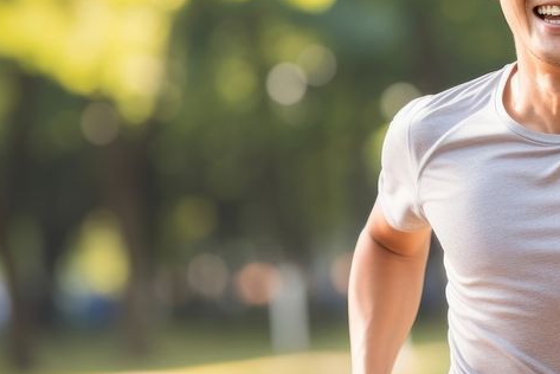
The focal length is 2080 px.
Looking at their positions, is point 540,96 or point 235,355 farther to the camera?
point 235,355

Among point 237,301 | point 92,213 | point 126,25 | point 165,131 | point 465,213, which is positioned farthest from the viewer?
point 237,301

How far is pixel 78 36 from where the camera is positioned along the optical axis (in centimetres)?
2606

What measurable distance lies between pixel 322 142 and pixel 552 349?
45243mm

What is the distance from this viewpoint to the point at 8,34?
26143 mm

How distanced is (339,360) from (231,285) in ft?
120

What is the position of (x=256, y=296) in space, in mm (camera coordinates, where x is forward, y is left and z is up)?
(56611, 639, -2973)

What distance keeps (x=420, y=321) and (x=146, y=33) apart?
23462 mm

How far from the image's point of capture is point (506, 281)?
11.8 feet

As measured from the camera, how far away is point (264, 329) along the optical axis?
178 ft

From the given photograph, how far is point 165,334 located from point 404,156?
52.8 meters

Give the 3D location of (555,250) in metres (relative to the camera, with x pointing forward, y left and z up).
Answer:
(3.52, -0.47, -0.11)

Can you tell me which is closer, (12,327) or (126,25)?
(126,25)

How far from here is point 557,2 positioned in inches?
141

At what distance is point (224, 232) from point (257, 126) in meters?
14.1

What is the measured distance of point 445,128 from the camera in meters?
3.87

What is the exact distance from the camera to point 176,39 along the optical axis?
39485 millimetres

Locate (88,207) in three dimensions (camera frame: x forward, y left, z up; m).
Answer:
(58.34, 5.34, -0.57)

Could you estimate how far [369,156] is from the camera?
154 ft

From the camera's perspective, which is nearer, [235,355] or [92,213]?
[235,355]

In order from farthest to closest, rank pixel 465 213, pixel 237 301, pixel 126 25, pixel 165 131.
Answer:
1. pixel 237 301
2. pixel 165 131
3. pixel 126 25
4. pixel 465 213

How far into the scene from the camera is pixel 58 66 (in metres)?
27.2

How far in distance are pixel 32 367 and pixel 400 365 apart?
15744 millimetres
